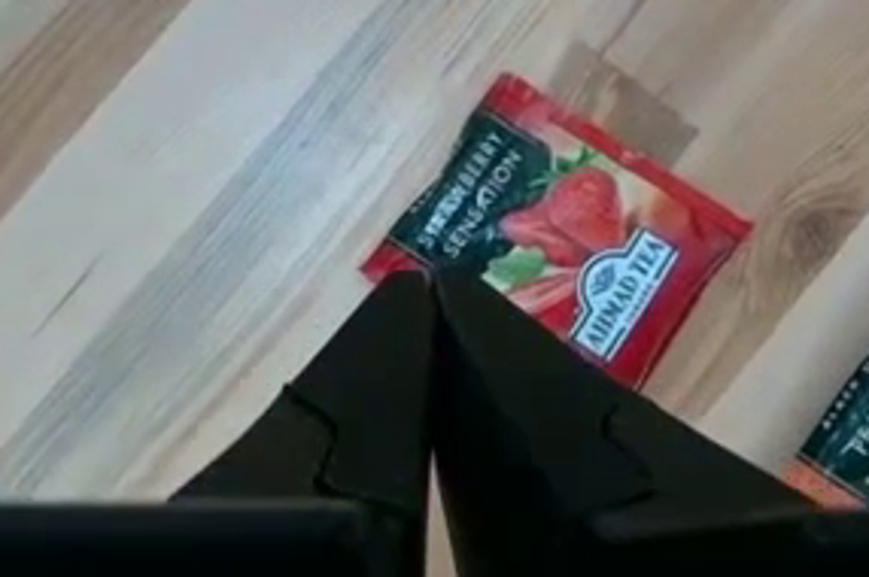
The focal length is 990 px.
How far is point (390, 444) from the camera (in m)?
0.07
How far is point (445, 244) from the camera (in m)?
0.26
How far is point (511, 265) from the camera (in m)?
0.25
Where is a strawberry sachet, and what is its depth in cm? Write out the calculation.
Position in the image: (551, 211)
Opposite edges: (442, 175), (678, 324)
Size in pixels = √((678 − 442)² + (324 − 175)²) = 279 px
Physical size ≈ 6.9 cm
Depth = focal length × physical size ÷ size in pixels = 990 × 6.9 ÷ 279 = 24.5 cm
